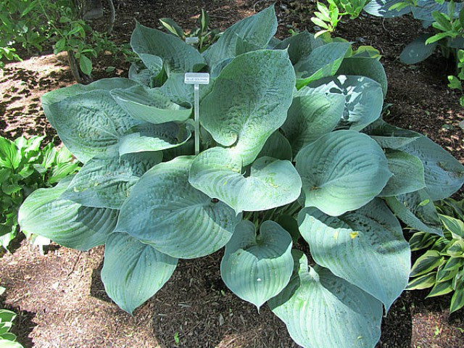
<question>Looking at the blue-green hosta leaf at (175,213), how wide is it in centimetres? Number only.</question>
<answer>24</answer>
